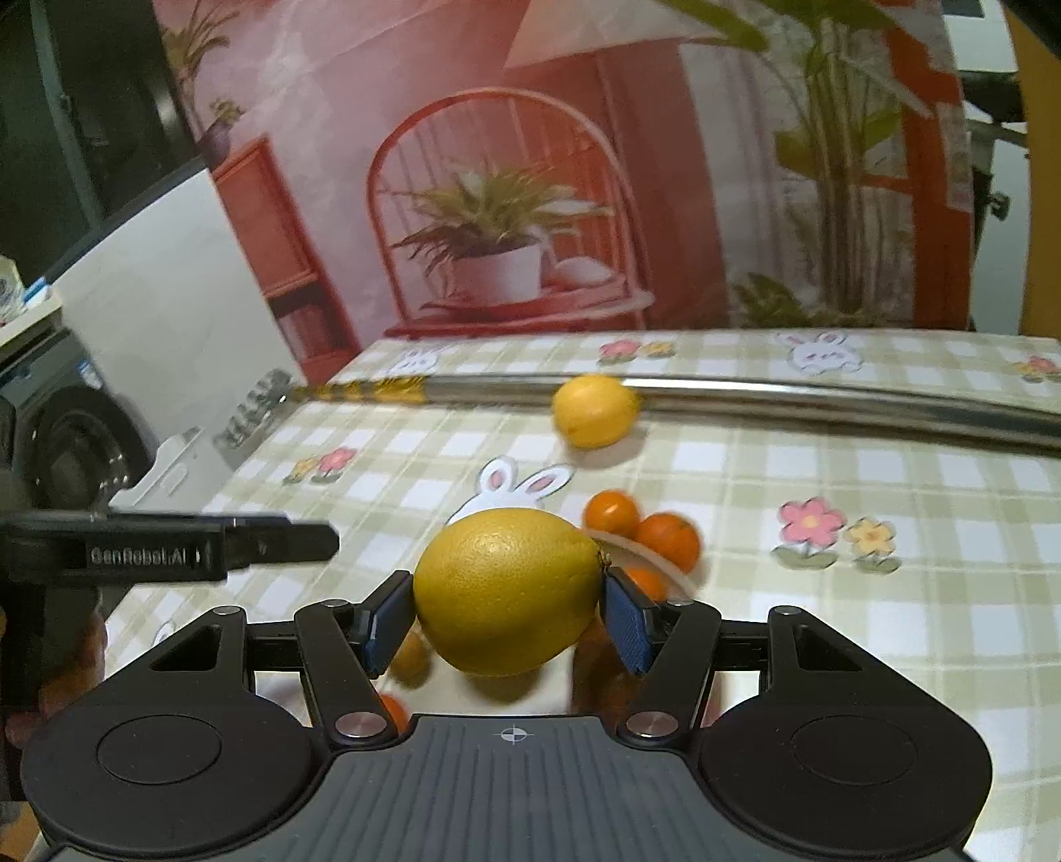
The width of the large lemon is five centimetres.
